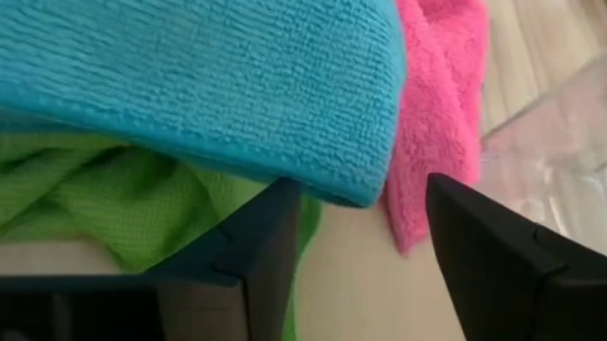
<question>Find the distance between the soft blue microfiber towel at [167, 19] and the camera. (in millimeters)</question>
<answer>95</answer>
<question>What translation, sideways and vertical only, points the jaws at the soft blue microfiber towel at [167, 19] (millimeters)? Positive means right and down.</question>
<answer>(-48, -44)</answer>
